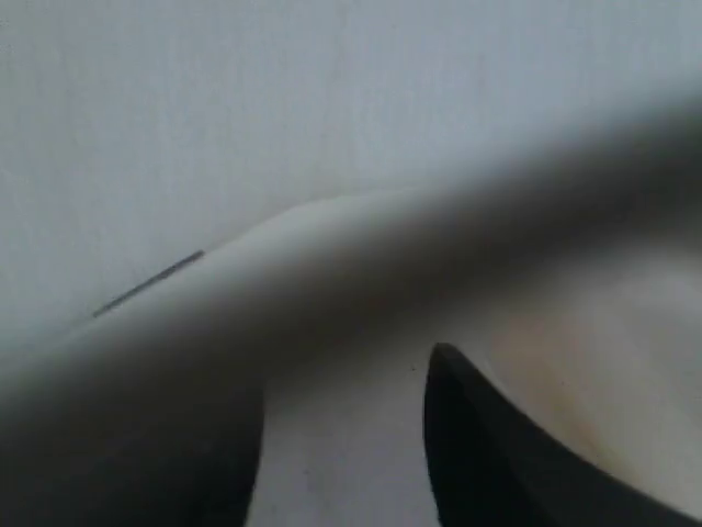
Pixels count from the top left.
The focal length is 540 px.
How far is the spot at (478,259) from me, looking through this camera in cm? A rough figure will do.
The spot at (478,259) lies at roughly 14 centimetres from the camera.
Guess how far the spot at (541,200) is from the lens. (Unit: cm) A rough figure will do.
The camera sees the spot at (541,200) at a depth of 14 centimetres.
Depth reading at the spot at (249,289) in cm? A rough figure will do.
The spot at (249,289) is at a depth of 12 centimetres.
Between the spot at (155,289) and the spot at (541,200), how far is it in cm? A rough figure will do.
As the crow flies, the spot at (541,200) to the spot at (155,289) is 10 centimetres.
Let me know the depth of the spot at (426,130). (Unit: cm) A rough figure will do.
The z-distance from the camera to the spot at (426,130) is 13 centimetres.
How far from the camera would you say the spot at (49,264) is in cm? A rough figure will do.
The camera is separated from the spot at (49,264) by 12 centimetres.
